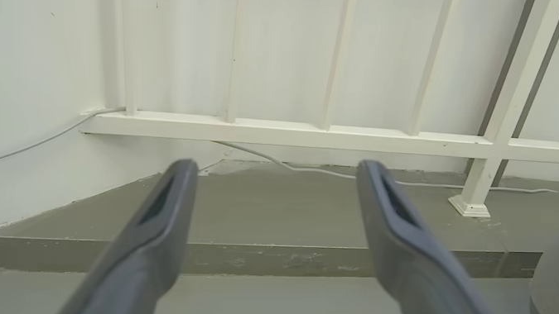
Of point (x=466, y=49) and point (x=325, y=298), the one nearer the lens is point (x=325, y=298).
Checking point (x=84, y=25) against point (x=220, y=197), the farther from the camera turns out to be point (x=220, y=197).
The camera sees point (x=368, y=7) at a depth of 953 mm.
